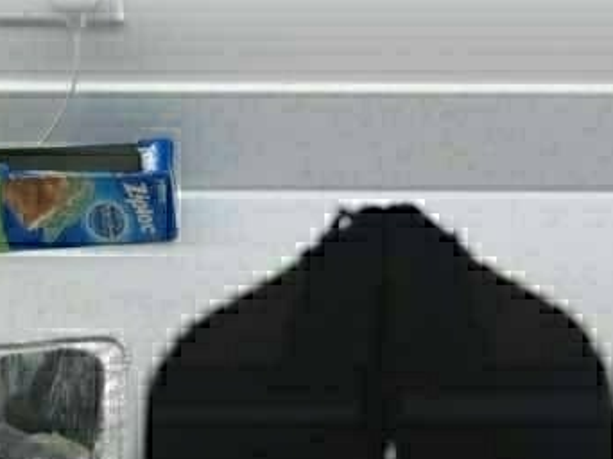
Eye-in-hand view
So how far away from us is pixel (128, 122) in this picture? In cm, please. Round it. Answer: About 90 cm.
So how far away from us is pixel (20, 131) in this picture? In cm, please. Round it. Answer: About 91 cm.
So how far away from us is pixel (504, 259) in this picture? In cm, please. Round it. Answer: About 86 cm.
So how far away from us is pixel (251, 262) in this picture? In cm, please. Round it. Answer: About 87 cm.
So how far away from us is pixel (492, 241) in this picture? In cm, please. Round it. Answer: About 87 cm.
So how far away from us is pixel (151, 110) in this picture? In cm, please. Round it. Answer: About 89 cm.
